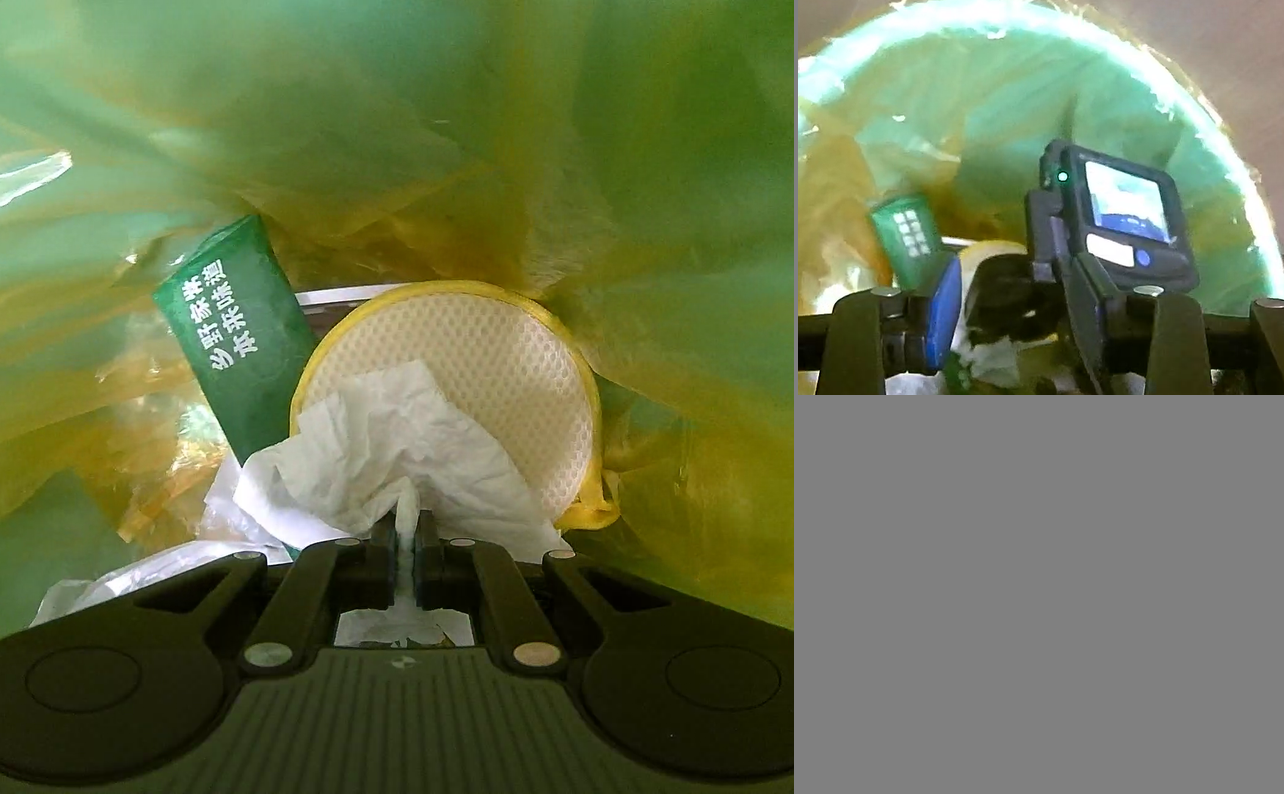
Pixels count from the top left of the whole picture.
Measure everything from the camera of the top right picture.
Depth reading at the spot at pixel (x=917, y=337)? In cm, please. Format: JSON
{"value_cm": 10.2}
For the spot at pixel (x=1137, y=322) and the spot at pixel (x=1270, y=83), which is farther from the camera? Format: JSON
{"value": "spot at pixel (x=1270, y=83)"}
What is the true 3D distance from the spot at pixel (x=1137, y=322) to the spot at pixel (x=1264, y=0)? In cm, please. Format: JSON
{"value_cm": 23.9}
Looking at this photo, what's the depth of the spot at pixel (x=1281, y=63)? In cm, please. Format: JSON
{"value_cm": 31.5}
